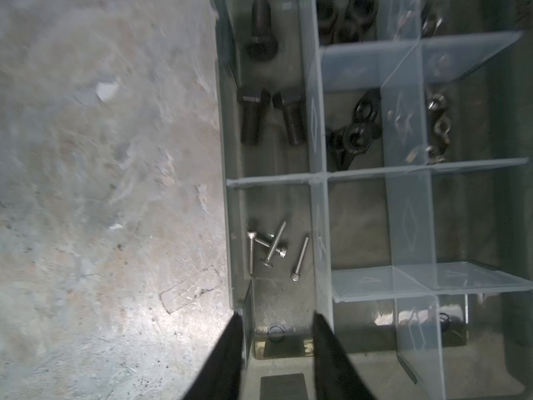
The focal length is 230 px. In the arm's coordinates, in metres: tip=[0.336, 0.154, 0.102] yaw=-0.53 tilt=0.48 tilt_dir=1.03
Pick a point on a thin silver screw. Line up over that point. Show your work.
Thin silver screw: pixel (252, 234)
Spot straight below the gripper: (270, 265)
Offset right in the image ~ -0.016 m
Offset up in the image ~ 0.025 m
Image right, in the arm's axes = (cos(yaw), sin(yaw)) = (cos(-0.53), sin(-0.53)) = (0.863, -0.506)
Image up, in the arm's axes = (-sin(yaw), cos(yaw)) = (0.506, 0.863)
Move = offset right * image right + offset up * image up = -0.016 * (0.863, -0.506) + 0.025 * (0.506, 0.863) = (-0.001, 0.030) m
New position = tip + move = (0.336, 0.154) + (-0.001, 0.030) = (0.335, 0.184) m
Length of the move = sqrt((-0.001)**2 + 0.030**2) = 0.030 m
Lined up already (within 0.02 m)? 0.030 >= 0.02, so no
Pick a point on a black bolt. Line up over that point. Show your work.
Black bolt: pixel (287, 99)
Spot straight below the gripper: (270, 265)
Offset right in the image ~ 0.012 m
Offset up in the image ~ 0.123 m
Image right, in the arm's axes = (cos(yaw), sin(yaw)) = (cos(-0.53), sin(-0.53)) = (0.863, -0.506)
Image up, in the arm's axes = (-sin(yaw), cos(yaw)) = (0.506, 0.863)
Move = offset right * image right + offset up * image up = 0.012 * (0.863, -0.506) + 0.123 * (0.506, 0.863) = (0.073, 0.100) m
New position = tip + move = (0.336, 0.154) + (0.073, 0.100) = (0.409, 0.254) m
Length of the move = sqrt(0.073**2 + 0.100**2) = 0.124 m
Lined up already (within 0.02 m)? 0.124 >= 0.02, so no
